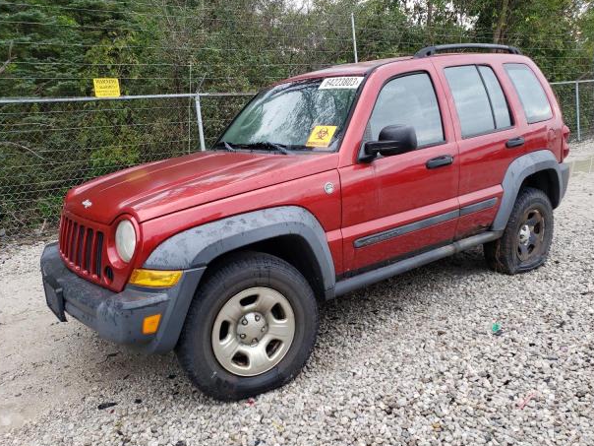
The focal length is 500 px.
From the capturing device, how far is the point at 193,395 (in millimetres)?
2883

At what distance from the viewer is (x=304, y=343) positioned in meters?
2.90

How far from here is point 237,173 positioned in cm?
285

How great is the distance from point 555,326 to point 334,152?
76.4 inches

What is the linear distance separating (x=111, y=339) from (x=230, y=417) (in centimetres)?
75

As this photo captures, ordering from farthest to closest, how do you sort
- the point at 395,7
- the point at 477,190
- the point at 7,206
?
1. the point at 395,7
2. the point at 7,206
3. the point at 477,190

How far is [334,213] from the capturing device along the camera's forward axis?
301 centimetres

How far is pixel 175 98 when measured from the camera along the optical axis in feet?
25.1

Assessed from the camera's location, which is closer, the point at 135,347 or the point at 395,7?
the point at 135,347

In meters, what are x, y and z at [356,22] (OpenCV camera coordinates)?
(1.29, -4.34, 10.72)

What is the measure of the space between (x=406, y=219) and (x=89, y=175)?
5.26 meters

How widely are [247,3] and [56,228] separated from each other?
5.42 meters

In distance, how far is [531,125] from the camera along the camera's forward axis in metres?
4.18

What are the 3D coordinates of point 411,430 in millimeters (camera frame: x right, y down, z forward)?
(562, 1017, 2433)

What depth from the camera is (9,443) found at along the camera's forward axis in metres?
2.57

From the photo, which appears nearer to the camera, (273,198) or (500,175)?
(273,198)

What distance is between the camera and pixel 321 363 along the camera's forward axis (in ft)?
10.2

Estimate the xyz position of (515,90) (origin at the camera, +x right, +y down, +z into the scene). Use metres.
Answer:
(1.85, -1.12, 4.17)

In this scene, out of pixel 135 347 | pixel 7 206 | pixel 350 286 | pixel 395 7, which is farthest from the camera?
pixel 395 7

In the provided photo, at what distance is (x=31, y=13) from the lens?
7.57m

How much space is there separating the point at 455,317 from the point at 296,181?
5.48 feet

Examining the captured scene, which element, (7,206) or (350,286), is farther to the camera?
(7,206)

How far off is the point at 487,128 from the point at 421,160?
2.83 feet
